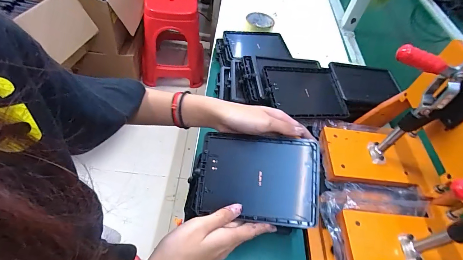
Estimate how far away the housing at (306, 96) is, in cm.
51.7
